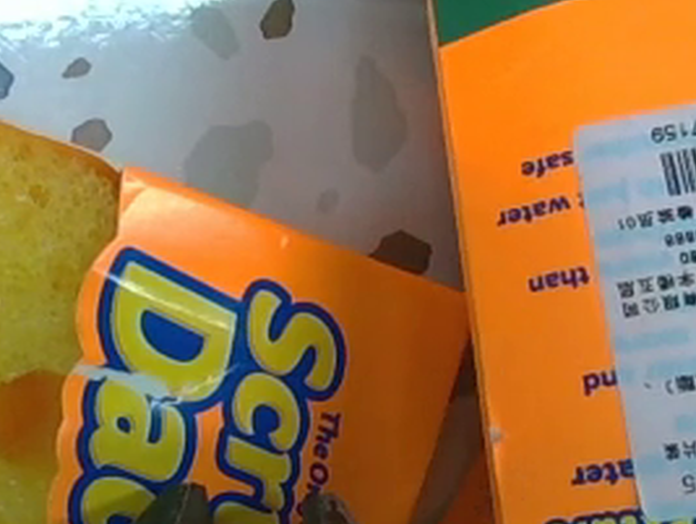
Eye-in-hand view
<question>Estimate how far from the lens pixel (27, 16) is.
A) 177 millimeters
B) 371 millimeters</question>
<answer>A) 177 millimeters</answer>
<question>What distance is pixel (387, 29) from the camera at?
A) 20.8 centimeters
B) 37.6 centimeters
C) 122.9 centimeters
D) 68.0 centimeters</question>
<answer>A) 20.8 centimeters</answer>
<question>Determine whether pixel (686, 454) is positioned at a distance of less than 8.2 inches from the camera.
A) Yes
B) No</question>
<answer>A) Yes</answer>
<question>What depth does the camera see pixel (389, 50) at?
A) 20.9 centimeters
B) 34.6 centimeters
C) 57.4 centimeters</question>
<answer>A) 20.9 centimeters</answer>
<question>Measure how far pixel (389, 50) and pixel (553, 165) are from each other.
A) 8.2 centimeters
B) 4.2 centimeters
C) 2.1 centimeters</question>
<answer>A) 8.2 centimeters</answer>
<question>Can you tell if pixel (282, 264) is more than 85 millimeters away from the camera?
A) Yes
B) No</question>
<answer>A) Yes</answer>
